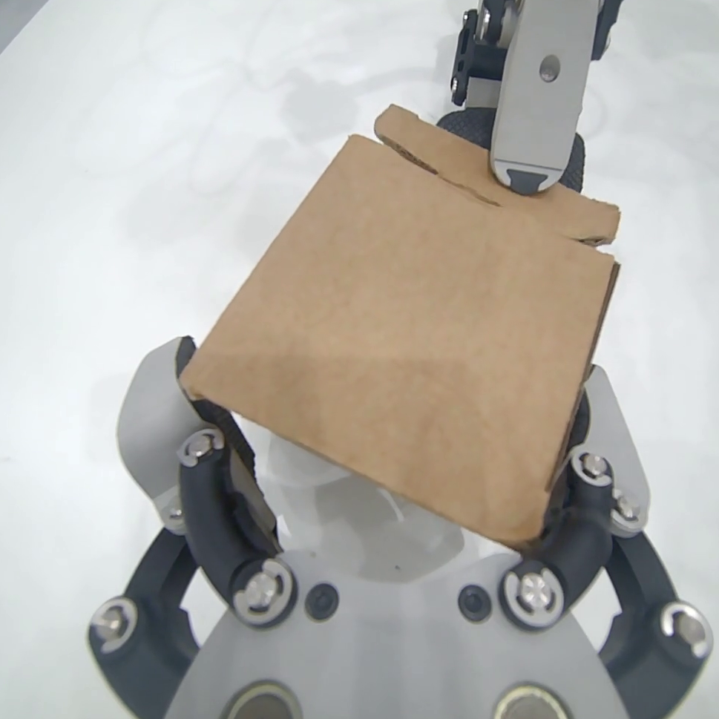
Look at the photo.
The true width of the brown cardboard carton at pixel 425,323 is 0.08 m.
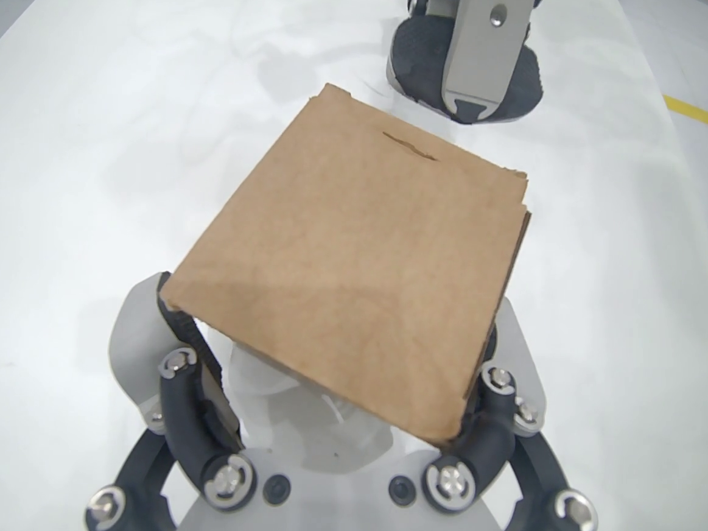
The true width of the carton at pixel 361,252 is 0.09 m.
